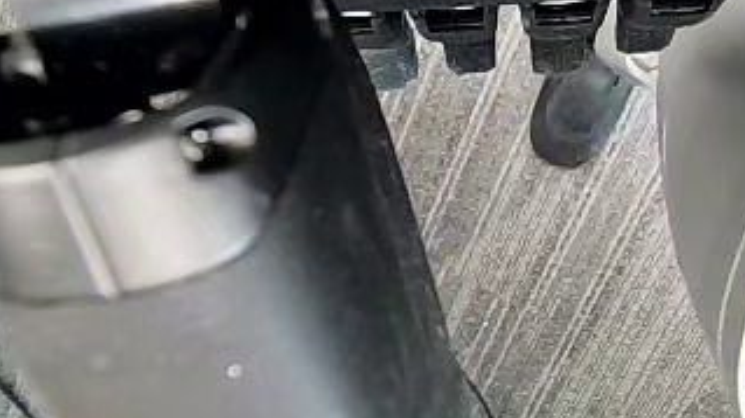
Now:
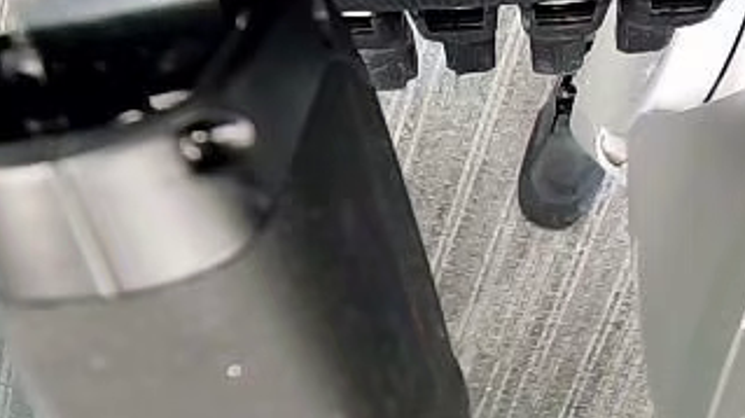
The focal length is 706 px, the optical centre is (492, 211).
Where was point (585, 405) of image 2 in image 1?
[579, 347]
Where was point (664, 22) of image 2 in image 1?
on the gripper
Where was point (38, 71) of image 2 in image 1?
on the gripper
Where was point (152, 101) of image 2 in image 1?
on the gripper
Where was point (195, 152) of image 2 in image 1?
on the gripper
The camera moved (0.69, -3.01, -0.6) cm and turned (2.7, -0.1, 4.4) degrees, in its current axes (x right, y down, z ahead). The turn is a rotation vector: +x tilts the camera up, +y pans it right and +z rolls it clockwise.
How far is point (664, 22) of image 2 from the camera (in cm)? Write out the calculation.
In image 1: it moves with the camera, so can't triangulate
Depth by eye ≈ 10.8 cm
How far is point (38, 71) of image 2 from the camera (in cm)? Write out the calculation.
In image 1: it moves with the camera, so can't triangulate
Depth by eye ≈ 5.3 cm
